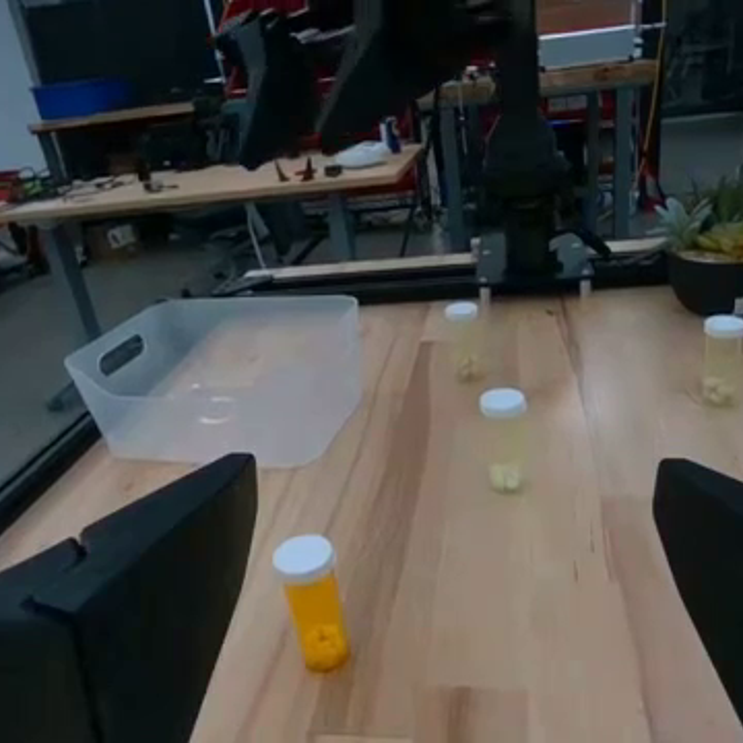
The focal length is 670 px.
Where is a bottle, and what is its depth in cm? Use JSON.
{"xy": [306, 554], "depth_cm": 28.7}
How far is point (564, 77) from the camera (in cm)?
215.3
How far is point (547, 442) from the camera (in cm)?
46.1
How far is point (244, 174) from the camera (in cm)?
250.9
